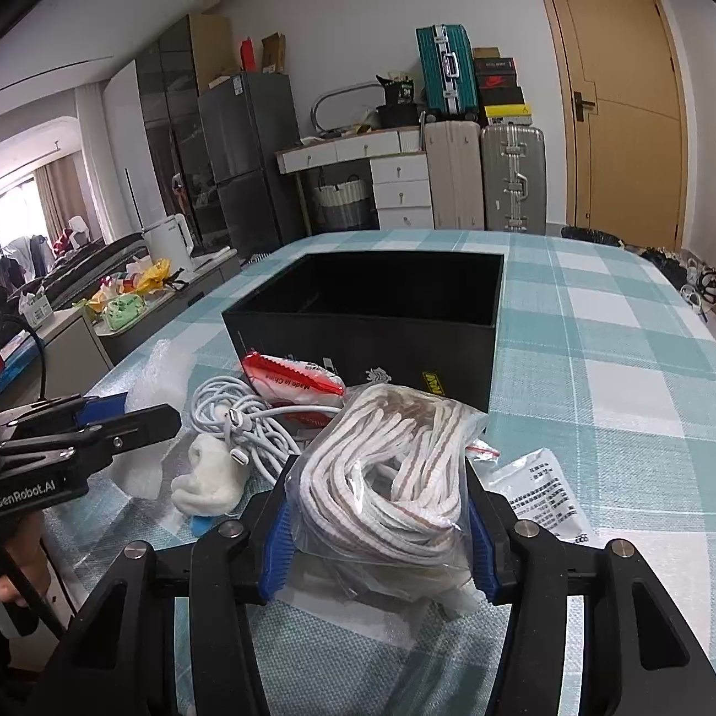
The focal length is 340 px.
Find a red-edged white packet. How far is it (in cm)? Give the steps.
Position in the image: (283, 381)
Opposite edges: (287, 404), (296, 361)
Size in pixels = √((296 − 287)² + (404 − 361)²) = 44 px
Real size ≈ 2.3 cm
Depth = focal length × real size / size in pixels = 340 × 2.3 / 44 = 17.8 cm
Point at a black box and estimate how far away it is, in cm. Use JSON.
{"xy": [354, 299], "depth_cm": 29.9}
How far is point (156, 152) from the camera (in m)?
1.94
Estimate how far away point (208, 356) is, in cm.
31.7
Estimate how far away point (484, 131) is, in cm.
134.8
